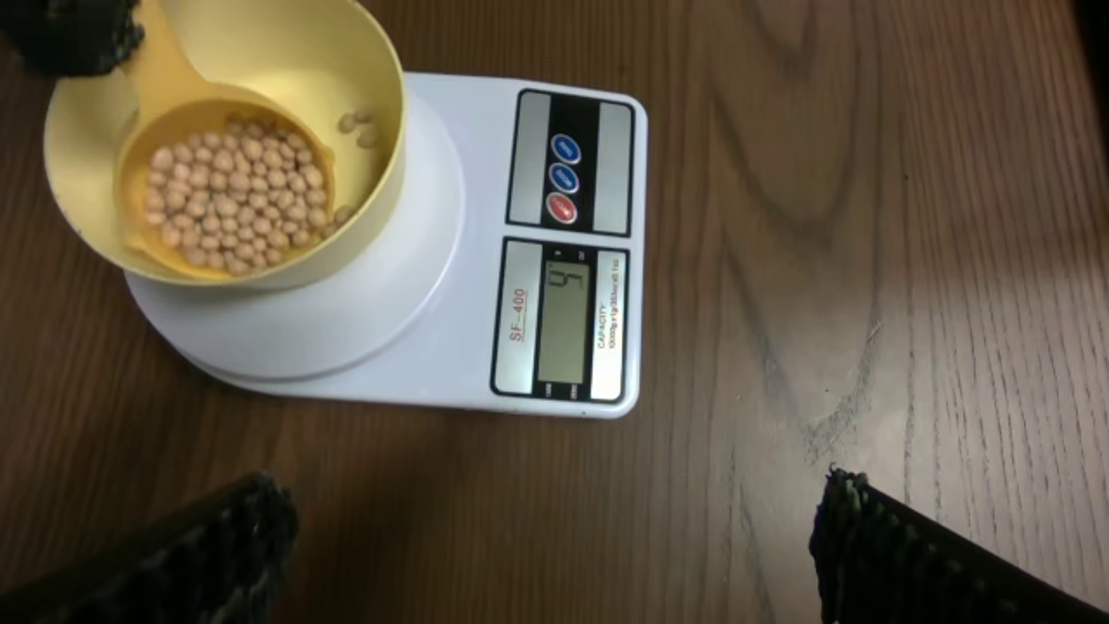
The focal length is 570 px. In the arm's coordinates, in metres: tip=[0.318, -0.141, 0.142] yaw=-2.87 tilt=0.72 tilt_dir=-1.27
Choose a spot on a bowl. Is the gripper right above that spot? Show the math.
Bowl: pixel (375, 106)
Going straight down, the gripper lands at: (564, 482)
Gap right in the picture ≈ -0.073 m
Gap up in the picture ≈ 0.141 m
Picture right, in the arm's axes = (cos(yaw), sin(yaw)) = (cos(-2.87), sin(-2.87)) = (-0.963, -0.268)
Picture up, in the arm's axes = (-sin(yaw), cos(yaw)) = (0.268, -0.963)
Move = gap right × picture right + gap up × picture up = -0.073 × (-0.963, -0.268) + 0.141 × (0.268, -0.963) = (0.108, -0.116) m
New position = tip + move = (0.318, -0.141) + (0.108, -0.116) = (0.426, -0.257) m
Length of the move = √(0.108² + (-0.116)²) = 0.158 m
Lined up (within 0.02 m)? 0.158 ≥ 0.02, so no
